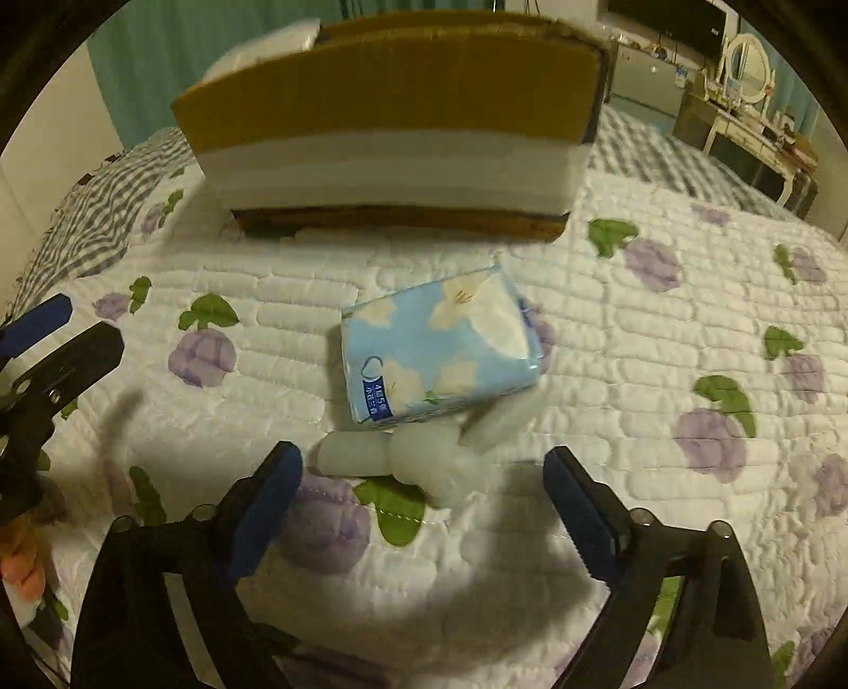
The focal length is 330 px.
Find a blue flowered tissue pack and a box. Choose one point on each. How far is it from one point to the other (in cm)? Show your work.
Blue flowered tissue pack: pixel (440, 350), depth ≈ 11.5 cm
Box: pixel (392, 106), depth ≈ 9.9 cm
Offset in the image plane ≈ 9.5 cm
Depth offset = 11.5 - 9.9 = 1.6 cm
Distance = sqrt(offset in the image plane^2 + depth offset^2) = sqrt(9.5^2 + 1.6^2) = 9.6 cm
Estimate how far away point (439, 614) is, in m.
0.083
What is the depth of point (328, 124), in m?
0.107
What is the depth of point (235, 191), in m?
0.148
